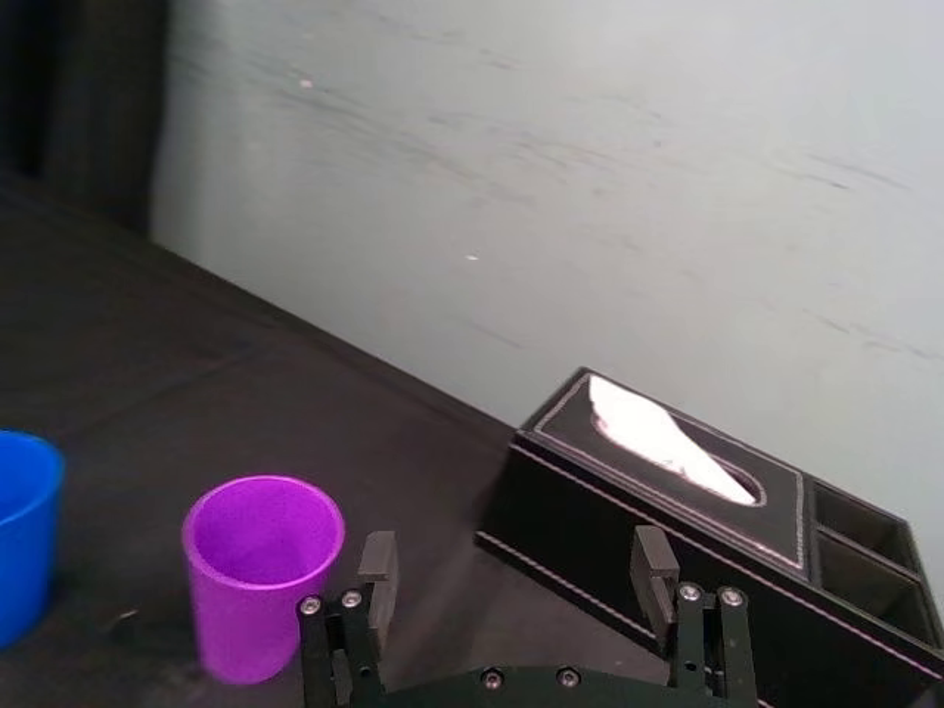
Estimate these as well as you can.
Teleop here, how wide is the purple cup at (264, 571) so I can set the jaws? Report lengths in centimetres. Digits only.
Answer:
5.7
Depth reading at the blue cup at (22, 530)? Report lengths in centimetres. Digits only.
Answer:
22.8
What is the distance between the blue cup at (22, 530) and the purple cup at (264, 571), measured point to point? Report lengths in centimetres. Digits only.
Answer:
10.8
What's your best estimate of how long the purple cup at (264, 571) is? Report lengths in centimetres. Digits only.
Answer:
9.2
